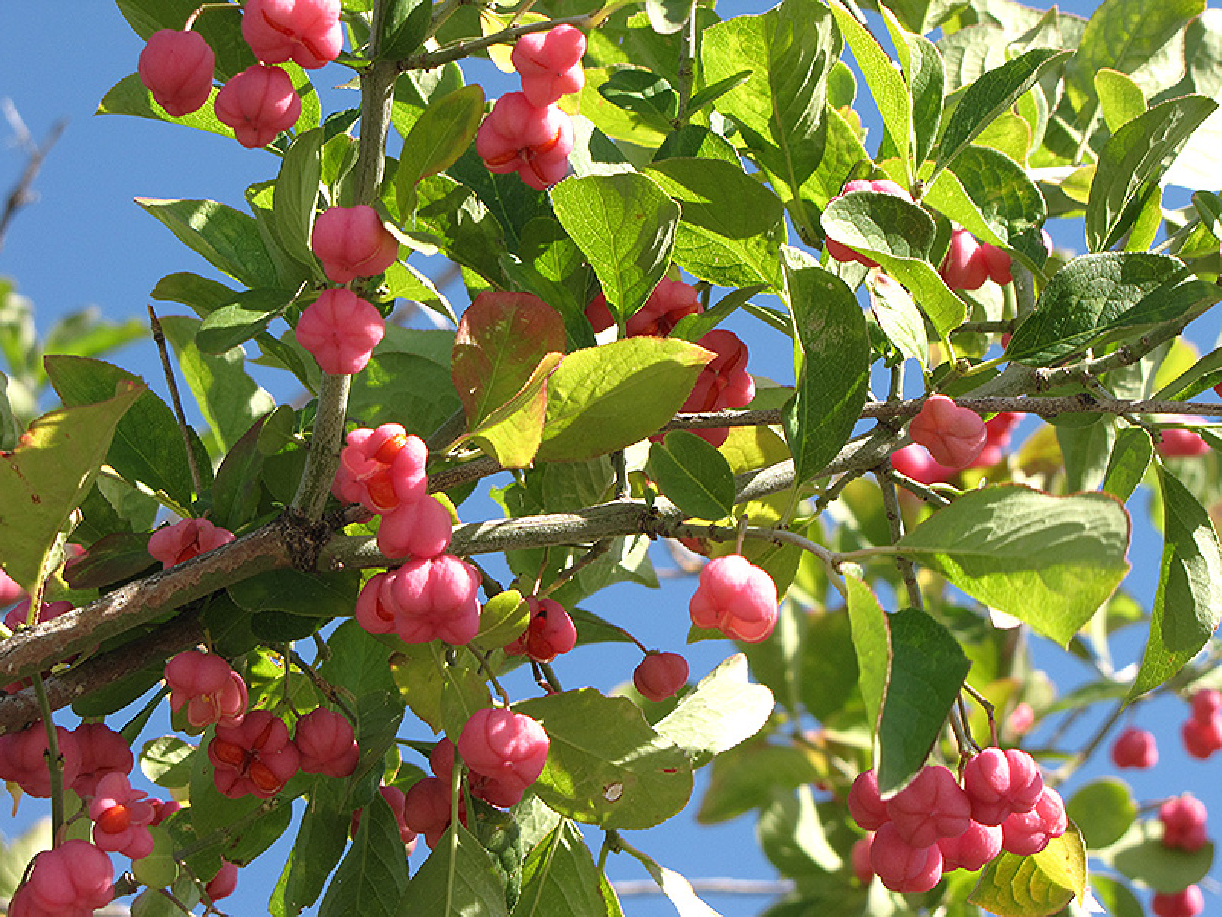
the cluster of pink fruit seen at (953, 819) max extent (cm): 3.7
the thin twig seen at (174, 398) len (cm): 3.7
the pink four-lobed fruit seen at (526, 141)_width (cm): 1.6
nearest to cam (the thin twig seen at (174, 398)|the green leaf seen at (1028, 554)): green leaf
